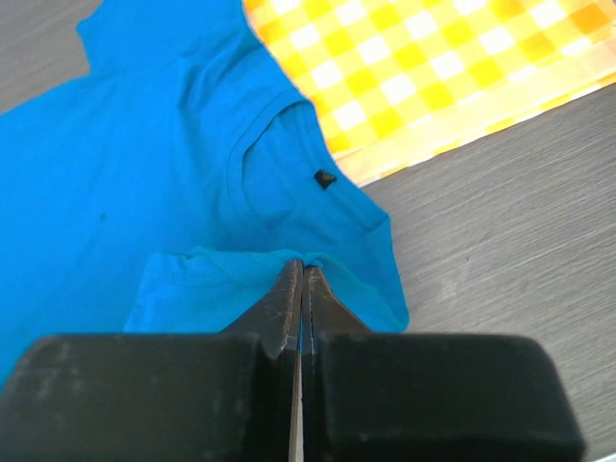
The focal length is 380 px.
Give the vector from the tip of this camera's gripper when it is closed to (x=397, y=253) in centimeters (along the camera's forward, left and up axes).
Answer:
(18.6, -8.1, -0.3)

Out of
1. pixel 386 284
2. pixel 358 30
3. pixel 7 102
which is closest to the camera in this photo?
pixel 386 284

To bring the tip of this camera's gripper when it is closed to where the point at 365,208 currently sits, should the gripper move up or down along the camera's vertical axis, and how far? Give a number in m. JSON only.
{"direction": "up", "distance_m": 0.038}

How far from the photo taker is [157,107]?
1.286ft

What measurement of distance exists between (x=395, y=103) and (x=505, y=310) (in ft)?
0.688

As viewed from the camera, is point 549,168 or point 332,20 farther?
point 332,20

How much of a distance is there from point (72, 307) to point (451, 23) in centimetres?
46.7

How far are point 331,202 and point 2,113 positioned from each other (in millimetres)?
404

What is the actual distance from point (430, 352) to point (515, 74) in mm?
393

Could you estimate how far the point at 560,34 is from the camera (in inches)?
13.76

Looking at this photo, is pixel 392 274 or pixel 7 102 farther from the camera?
pixel 7 102

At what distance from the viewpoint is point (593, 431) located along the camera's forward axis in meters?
0.287

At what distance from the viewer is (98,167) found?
0.397 metres

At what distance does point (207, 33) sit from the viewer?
38.6 centimetres

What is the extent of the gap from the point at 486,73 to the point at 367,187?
0.508ft

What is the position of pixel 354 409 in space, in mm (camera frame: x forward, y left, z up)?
(31, -4, -15)

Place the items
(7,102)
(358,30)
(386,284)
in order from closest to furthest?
(386,284) → (358,30) → (7,102)

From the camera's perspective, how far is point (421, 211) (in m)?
0.339

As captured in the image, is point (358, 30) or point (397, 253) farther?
point (358, 30)

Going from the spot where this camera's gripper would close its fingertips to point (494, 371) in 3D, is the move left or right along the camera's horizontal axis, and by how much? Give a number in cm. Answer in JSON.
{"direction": "right", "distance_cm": 1.9}

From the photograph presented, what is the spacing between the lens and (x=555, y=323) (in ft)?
1.000

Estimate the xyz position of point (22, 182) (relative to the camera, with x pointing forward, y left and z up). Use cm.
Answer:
(41.0, 31.5, 5.3)

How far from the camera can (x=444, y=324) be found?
0.318 m

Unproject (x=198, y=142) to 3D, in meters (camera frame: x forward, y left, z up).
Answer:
(0.378, 0.111, 0.088)

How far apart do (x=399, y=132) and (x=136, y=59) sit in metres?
0.298

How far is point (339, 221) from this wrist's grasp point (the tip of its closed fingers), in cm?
19.8

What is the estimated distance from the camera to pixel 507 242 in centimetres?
32.3
